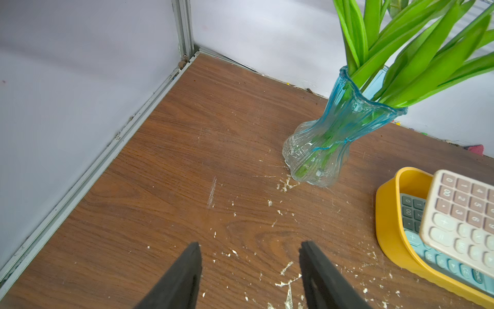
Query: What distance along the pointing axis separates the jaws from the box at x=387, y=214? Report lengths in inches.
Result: 6.0 inches.
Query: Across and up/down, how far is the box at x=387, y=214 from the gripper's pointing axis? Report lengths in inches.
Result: Right 9.2 inches; down 5.1 inches.
